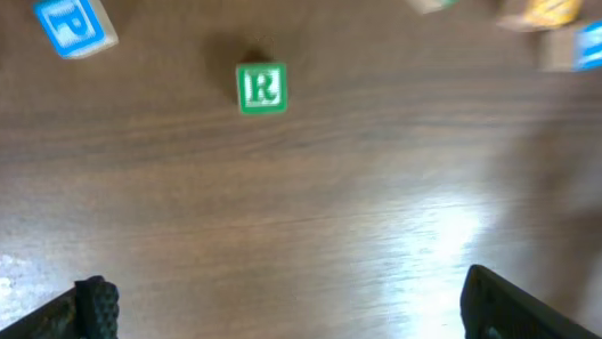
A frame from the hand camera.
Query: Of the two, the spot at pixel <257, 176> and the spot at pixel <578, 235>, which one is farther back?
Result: The spot at pixel <578, 235>
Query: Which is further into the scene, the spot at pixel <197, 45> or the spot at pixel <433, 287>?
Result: The spot at pixel <433, 287>
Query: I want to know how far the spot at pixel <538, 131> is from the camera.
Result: Around 32.5 cm
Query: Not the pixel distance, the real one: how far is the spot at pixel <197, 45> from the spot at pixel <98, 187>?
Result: Around 12.8 cm
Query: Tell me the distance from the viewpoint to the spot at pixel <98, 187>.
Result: Around 26.5 cm
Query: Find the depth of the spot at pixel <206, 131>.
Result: Around 26.9 cm
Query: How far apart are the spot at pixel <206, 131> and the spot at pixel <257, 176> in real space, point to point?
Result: Around 5.1 cm
